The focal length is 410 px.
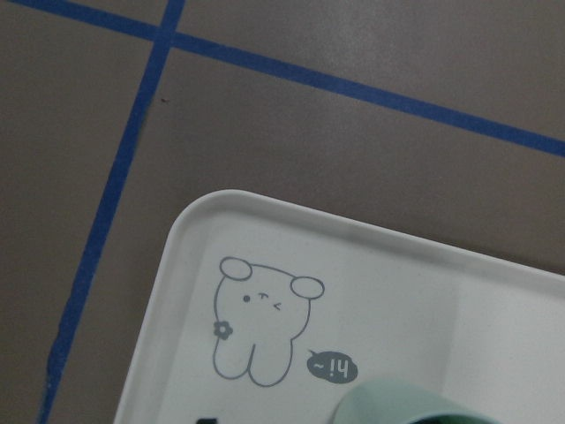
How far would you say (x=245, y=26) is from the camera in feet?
0.823

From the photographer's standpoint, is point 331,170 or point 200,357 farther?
point 331,170

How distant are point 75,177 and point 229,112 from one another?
96 millimetres

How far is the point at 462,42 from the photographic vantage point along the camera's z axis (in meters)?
0.260

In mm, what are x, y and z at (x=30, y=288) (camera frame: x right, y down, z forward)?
(-138, 43, 223)

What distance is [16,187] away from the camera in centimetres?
22.9

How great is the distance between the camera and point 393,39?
257mm

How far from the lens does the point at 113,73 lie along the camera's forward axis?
0.241 m

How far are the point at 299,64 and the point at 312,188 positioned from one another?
0.078m

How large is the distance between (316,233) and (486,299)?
4.19 inches

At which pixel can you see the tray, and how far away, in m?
(194,265), 0.227 m

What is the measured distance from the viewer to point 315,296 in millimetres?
230

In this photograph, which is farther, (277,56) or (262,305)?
(277,56)

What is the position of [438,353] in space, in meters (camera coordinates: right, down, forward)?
(0.088, 0.081, 0.231)

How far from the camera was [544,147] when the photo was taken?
25.4 centimetres

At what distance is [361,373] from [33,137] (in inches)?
9.02

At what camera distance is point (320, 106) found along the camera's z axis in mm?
248
